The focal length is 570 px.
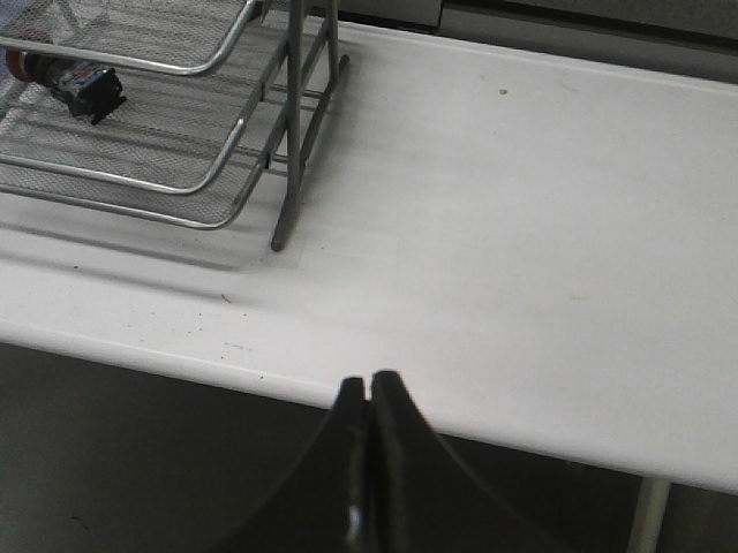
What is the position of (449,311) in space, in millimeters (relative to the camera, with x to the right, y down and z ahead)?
(64, 37, 436)

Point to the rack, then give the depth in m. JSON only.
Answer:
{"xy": [220, 161], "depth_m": 0.353}

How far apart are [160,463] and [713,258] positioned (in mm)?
910

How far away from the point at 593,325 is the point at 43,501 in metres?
0.969

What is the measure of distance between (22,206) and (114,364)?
6.96 inches

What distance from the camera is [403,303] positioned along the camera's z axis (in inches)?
17.23

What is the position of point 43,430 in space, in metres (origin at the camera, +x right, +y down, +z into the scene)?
(-0.585, 0.304, 1.041)

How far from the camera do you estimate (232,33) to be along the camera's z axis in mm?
329

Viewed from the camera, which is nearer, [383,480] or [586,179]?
[383,480]

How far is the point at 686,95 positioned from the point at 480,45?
0.769 ft

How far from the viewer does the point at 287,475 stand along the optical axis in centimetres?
7.7

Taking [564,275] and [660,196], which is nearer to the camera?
[564,275]

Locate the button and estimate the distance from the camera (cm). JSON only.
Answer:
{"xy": [73, 78], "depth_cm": 37.7}

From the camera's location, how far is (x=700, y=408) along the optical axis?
39.9cm

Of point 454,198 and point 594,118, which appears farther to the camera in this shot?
point 594,118

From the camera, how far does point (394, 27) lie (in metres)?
0.688

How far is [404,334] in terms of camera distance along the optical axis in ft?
1.379

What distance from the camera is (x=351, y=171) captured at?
526 mm

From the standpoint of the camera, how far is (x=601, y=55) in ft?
2.172
